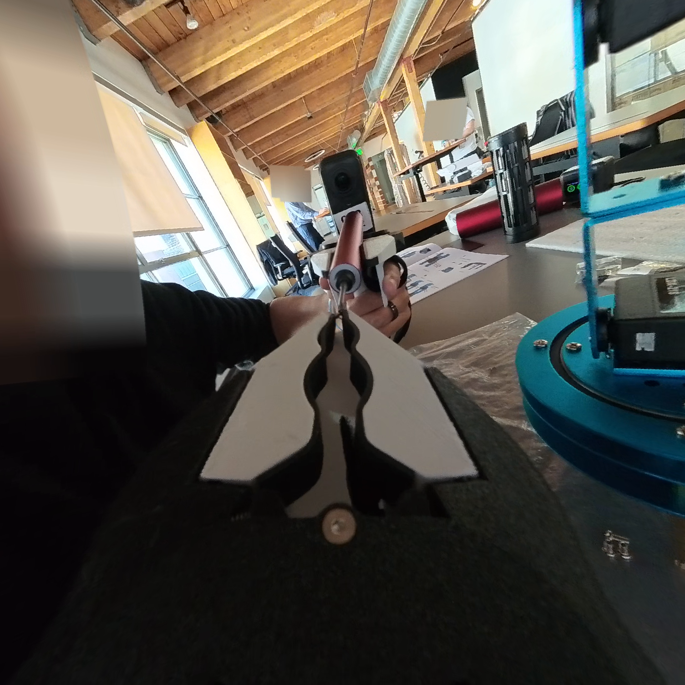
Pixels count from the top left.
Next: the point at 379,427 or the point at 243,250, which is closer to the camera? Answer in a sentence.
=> Comparing the point at 379,427 with the point at 243,250, the nearer to the camera is the point at 379,427.
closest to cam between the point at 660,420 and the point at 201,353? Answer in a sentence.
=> Comparing the point at 660,420 and the point at 201,353, the smaller distance from the camera belongs to the point at 660,420.
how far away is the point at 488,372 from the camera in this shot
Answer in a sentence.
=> The distance between the lens and the point at 488,372 is 0.265 meters.
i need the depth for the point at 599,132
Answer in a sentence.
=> Judging by eye, the point at 599,132 is 1.263 meters from the camera.
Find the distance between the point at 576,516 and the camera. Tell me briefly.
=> The depth of the point at 576,516 is 0.148 meters.
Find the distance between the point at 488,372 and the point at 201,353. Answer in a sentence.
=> The vector from the point at 488,372 to the point at 201,353 has a length of 0.378 meters.
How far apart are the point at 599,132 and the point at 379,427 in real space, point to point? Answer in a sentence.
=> The real-world distance between the point at 599,132 and the point at 379,427 is approximately 1.888 meters.
